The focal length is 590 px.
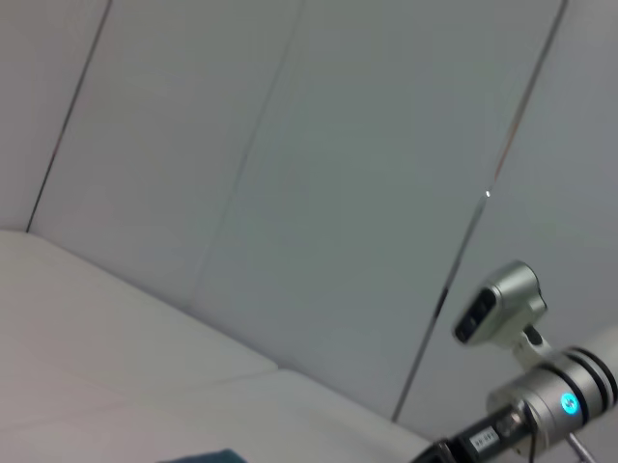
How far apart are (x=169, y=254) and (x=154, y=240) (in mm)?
40

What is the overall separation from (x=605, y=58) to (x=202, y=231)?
2.093 feet

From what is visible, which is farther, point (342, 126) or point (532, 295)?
point (342, 126)

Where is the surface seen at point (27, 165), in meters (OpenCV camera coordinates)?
(-0.501, -0.128, 1.083)

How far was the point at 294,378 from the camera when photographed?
33.71 inches

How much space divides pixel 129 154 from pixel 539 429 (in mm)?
828

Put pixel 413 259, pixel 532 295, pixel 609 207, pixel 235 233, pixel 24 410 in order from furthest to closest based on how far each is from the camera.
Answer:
1. pixel 235 233
2. pixel 413 259
3. pixel 609 207
4. pixel 532 295
5. pixel 24 410

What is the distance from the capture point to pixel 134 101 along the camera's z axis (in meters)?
1.065

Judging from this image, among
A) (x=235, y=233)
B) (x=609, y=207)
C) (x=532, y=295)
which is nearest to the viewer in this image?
(x=532, y=295)

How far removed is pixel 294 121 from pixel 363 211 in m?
0.188

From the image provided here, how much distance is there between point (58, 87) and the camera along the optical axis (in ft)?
3.526

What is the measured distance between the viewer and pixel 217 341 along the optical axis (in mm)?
894

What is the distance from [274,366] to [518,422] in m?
0.454

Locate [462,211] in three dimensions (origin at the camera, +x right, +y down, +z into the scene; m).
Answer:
(0.216, -0.033, 0.801)

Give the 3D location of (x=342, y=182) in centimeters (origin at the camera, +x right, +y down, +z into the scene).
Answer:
(6.0, -8.0, 88.4)

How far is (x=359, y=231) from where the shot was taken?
34.11 inches

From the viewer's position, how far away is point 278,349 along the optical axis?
91.3 cm

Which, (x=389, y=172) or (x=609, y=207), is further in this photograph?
(x=389, y=172)

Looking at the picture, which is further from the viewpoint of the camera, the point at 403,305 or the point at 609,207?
the point at 403,305

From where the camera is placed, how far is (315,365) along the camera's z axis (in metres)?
0.885

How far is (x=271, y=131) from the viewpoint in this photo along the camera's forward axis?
94.4 centimetres

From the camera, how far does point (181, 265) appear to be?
100.4 cm

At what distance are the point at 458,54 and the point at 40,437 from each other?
68.6 centimetres
